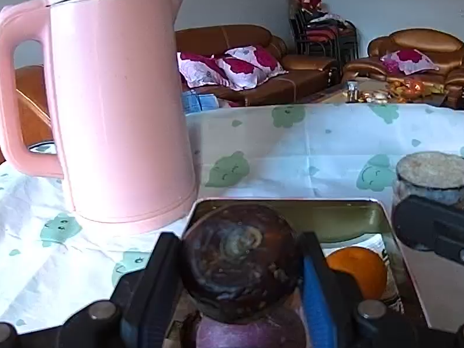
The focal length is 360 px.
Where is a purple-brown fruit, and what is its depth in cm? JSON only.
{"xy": [242, 259], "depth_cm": 10.0}
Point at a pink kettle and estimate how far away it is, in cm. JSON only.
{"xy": [122, 162], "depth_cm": 30.5}
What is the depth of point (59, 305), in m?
0.225
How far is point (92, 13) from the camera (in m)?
0.257
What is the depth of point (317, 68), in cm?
344.5
